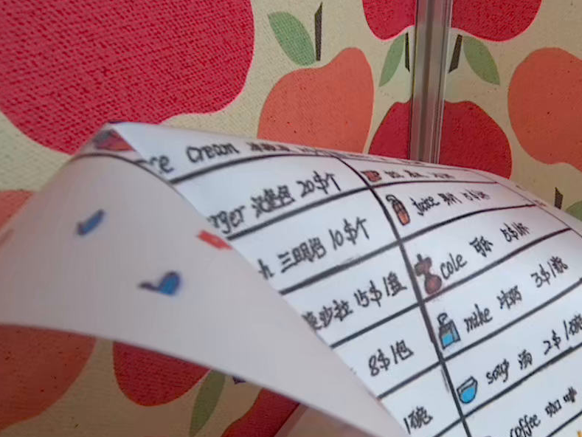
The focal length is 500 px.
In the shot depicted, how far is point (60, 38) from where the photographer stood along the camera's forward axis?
0.32 metres

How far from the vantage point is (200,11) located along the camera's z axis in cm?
38.1

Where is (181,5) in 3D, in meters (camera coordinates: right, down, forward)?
(-0.064, -0.129, 0.371)

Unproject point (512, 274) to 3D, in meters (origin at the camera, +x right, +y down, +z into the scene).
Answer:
(0.071, 0.017, 0.146)

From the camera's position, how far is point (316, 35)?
0.48m

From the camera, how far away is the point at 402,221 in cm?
15.0

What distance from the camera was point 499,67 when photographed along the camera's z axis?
57.9 centimetres

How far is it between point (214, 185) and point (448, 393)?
8.3 centimetres

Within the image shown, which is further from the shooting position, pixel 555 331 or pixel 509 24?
pixel 509 24

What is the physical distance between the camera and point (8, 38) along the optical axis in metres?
0.30

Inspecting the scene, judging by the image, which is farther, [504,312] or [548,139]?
[548,139]

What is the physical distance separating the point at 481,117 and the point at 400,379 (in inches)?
22.19

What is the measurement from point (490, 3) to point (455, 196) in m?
0.49

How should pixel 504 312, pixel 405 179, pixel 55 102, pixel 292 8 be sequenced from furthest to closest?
pixel 292 8 > pixel 55 102 > pixel 405 179 > pixel 504 312

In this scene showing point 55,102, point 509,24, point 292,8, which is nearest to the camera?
point 55,102

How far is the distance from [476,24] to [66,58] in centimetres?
44.5

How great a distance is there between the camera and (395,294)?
139 mm

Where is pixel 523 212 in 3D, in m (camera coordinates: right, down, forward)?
(0.083, -0.003, 0.165)

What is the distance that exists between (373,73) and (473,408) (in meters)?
0.48

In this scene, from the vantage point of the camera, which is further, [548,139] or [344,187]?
[548,139]

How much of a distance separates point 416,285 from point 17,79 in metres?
0.25

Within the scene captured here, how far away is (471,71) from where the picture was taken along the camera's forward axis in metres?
0.60

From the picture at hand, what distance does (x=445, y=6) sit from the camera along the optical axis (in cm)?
58.5
